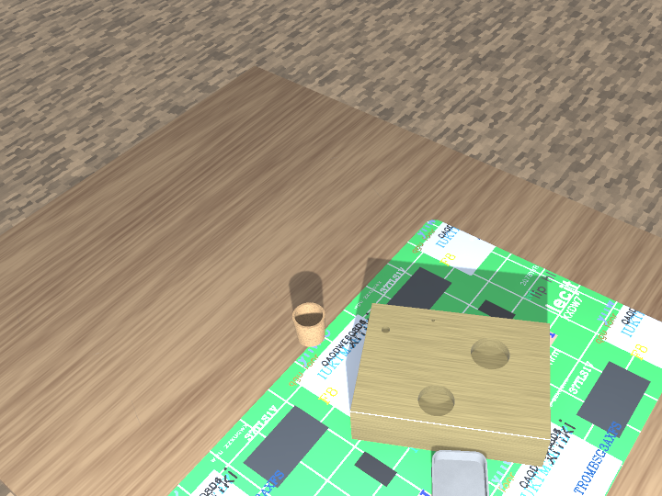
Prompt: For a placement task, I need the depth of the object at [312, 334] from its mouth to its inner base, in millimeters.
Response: 39 mm

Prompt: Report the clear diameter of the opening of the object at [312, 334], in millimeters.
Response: 36 mm

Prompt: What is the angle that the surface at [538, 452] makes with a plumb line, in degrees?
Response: 0°

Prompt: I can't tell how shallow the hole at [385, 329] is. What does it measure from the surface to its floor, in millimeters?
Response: 7 mm

